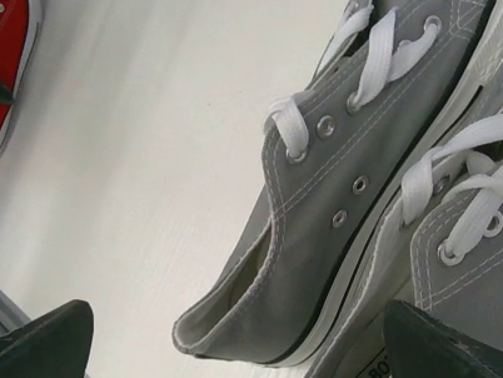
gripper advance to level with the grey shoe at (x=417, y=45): 11.0 cm
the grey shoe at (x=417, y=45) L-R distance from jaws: 7.3 cm right
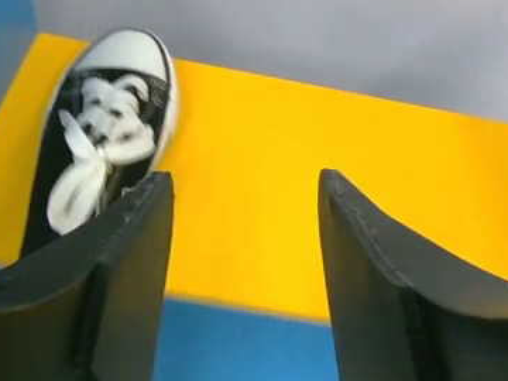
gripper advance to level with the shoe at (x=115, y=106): 13.9 cm
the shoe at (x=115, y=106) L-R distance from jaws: 7.9 cm left
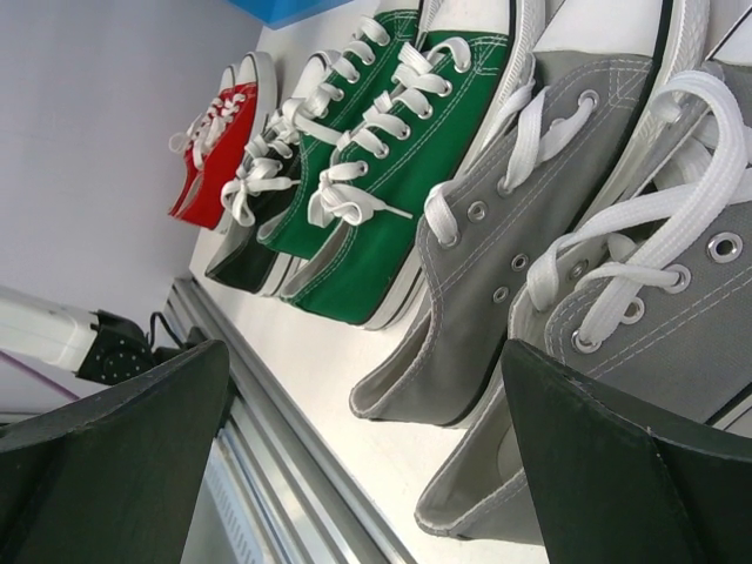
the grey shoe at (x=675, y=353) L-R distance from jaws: 9.9 cm right
